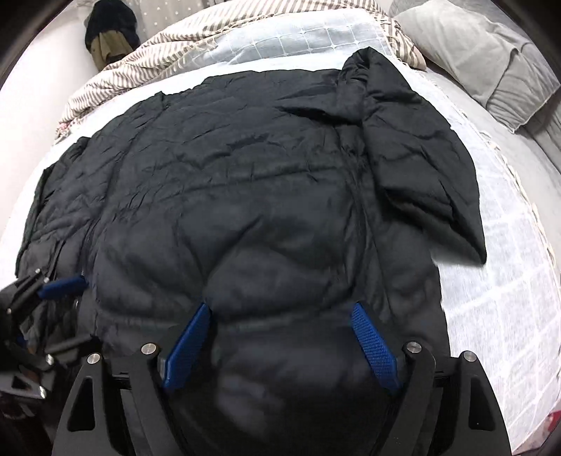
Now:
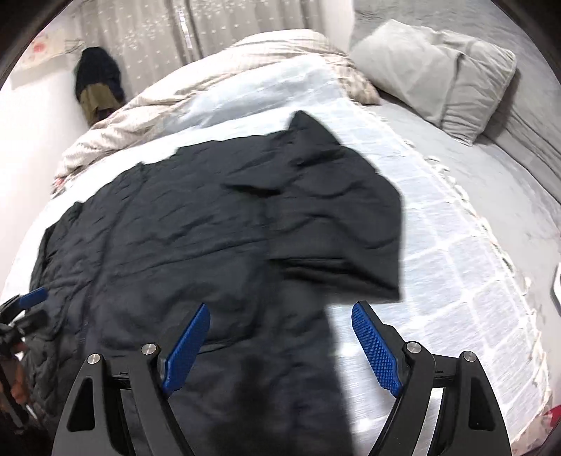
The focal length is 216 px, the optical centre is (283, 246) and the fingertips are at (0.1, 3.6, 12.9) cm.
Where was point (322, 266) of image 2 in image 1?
[432, 210]
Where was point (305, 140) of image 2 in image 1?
[383, 75]
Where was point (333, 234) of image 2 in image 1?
[437, 176]
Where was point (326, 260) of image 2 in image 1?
[438, 203]
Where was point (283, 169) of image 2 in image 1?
[356, 100]
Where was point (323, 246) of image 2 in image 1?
[434, 186]
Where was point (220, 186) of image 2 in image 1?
[271, 109]
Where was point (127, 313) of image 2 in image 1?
[140, 261]
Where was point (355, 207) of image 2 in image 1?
[444, 156]
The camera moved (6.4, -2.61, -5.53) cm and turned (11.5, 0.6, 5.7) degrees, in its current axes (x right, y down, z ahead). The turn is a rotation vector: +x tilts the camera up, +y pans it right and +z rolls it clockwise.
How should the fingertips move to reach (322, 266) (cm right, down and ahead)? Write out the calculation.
Same point in image 1: (432, 210)
Lens distortion: too large to triangulate
Depth ≈ 18.5 cm
Right of the camera = (x − centre x) × depth / focal length = (322 − 283) × 18.5 / 216 = 3.3 cm
Down from the camera = (y − centre y) × depth / focal length = (266 − 246) × 18.5 / 216 = 1.7 cm
Offset = (right, down, depth) − fingertips = (3.3, 1.7, 18.5) − (0.1, 3.6, 12.9) = (3.2, -1.9, 5.6) cm
Would closing now pinch that exact spot? no
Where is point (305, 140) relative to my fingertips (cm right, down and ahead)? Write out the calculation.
Same point in image 1: (383, 75)
Lens distortion: too large to triangulate
Depth ≈ 27.0 cm
Right of the camera ≈ 3.1 cm
Down from the camera ≈ -14.5 cm
Offset = (right, down, depth) − fingertips = (3.1, -14.5, 27.0) − (0.1, 3.6, 12.9) = (3.0, -18.1, 14.1) cm
Would closing now pinch that exact spot? no
